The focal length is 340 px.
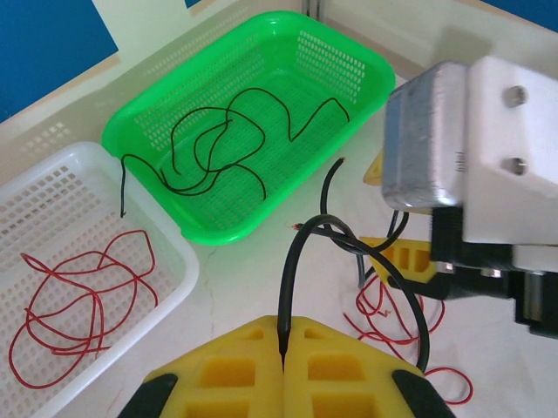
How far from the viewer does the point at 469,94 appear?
0.296 feet

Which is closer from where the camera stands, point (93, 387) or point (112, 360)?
point (112, 360)

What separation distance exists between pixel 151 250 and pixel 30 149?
0.236m

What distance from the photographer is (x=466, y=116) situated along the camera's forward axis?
0.090m

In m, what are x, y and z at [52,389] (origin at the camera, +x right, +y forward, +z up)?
(-0.264, 0.394, -0.211)

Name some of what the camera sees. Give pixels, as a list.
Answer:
- black cable (292, 262)

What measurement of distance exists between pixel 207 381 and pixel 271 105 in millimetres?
552

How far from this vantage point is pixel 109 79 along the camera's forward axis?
0.498 meters

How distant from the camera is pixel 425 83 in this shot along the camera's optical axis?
0.323 feet

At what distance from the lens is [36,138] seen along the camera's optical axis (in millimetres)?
472

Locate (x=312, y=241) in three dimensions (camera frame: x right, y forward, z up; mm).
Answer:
(45, 469, -45)

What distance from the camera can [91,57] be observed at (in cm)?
46.1

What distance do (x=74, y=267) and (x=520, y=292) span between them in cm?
49.7

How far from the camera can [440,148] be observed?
0.090m

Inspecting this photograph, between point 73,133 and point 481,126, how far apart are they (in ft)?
1.846

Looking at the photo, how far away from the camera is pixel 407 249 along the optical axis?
0.178m

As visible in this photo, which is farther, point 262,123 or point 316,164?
point 262,123

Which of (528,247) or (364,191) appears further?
(364,191)
